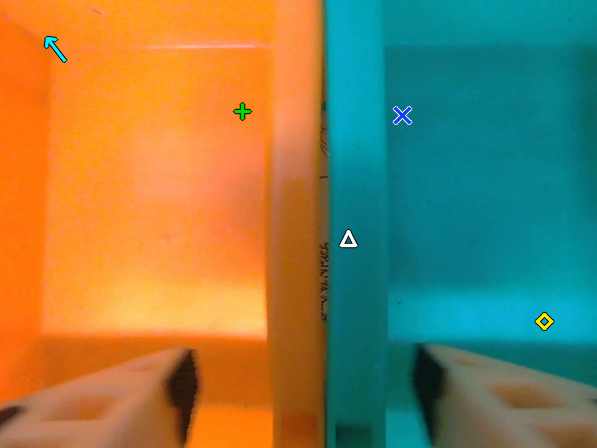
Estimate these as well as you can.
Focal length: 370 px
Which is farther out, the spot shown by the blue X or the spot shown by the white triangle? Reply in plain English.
The spot shown by the blue X is the more distant one.
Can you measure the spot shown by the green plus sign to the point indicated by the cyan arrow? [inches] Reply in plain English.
Around 3.2 inches, point to point.
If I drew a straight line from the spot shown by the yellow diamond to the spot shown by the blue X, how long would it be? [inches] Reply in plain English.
Around 3.8 inches, point to point.
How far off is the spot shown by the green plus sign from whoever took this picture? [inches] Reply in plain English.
Looks like 5.7 inches.
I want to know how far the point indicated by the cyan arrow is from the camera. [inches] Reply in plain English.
Roughly 5.5 inches from the viewpoint.
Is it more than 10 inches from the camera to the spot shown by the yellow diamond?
No.
